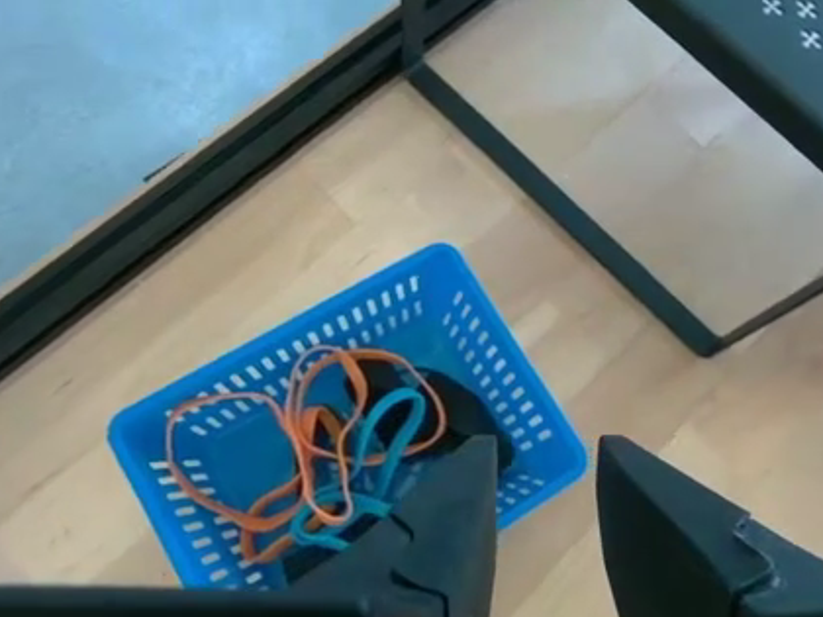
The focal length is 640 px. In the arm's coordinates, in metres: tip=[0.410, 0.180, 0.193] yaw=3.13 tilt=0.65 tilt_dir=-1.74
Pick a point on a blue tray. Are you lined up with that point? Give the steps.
Blue tray: pixel (351, 457)
Where the gripper would land if lowered vertically: (459, 517)
Gap right in the image ≈ -0.048 m
Gap up in the image ≈ 0.023 m
Image right, in the arm's axes = (cos(yaw), sin(yaw)) = (cos(3.13), sin(3.13)) = (-1.000, 0.012)
Image up, in the arm's axes = (-sin(yaw), cos(yaw)) = (-0.012, -1.000)
Move = gap right × image right + gap up × image up = -0.048 × (-1.000, 0.012) + 0.023 × (-0.012, -1.000) = (0.048, -0.024) m
Goal = tip + move = (0.410, 0.180) + (0.048, -0.024) = (0.458, 0.156) m
Length of the move = √(0.048² + (-0.024)²) = 0.054 m
Lined up (within 0.02 m)? 0.054 ≥ 0.02, so no
